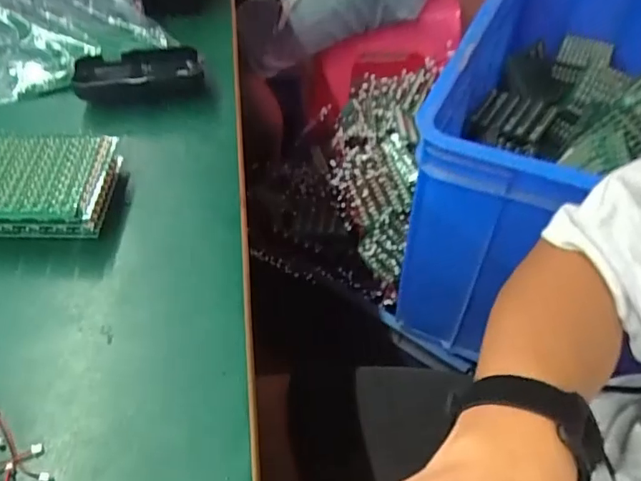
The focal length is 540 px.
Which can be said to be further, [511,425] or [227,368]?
[227,368]

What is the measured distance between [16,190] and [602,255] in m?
0.368

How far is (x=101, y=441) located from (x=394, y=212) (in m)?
0.576

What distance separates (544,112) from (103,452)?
779 millimetres

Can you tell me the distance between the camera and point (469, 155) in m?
0.511

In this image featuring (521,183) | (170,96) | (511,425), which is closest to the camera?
(511,425)

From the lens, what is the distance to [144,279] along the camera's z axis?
13.48 inches

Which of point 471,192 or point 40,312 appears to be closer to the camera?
point 40,312

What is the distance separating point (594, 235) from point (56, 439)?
323 mm

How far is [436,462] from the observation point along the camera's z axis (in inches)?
9.22

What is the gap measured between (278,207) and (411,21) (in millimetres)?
649

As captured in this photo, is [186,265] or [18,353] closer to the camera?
[18,353]

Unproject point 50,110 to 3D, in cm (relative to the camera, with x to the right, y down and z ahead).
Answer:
(-23.4, -11.3, 46.0)

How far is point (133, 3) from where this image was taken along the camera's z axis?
19.79 inches

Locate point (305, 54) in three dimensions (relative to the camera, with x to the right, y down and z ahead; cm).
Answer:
(-3.1, -39.1, 113.8)

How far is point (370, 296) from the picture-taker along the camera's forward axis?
82.3 centimetres

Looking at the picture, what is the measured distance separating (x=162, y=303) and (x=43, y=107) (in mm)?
250

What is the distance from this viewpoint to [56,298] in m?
0.333

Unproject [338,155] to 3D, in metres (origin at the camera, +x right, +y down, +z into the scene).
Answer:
(0.029, -0.143, 0.917)

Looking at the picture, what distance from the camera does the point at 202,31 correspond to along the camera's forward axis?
2.063ft

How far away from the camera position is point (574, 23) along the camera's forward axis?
89.1 cm

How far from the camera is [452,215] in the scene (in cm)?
57.6

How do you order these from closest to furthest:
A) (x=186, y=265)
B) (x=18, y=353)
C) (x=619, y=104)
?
(x=18, y=353) < (x=186, y=265) < (x=619, y=104)
